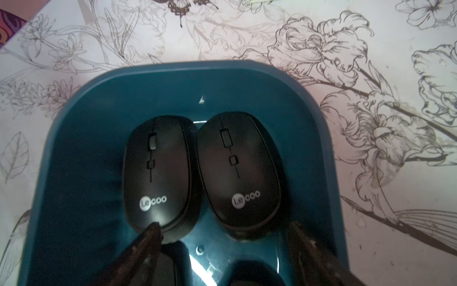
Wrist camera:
Looking at the picture, what's the actual width of the black mouse at (162, 191)?
=> 0.060 m
Please report the distance between the lens and the black mouse at (162, 191).
=> 0.120 m
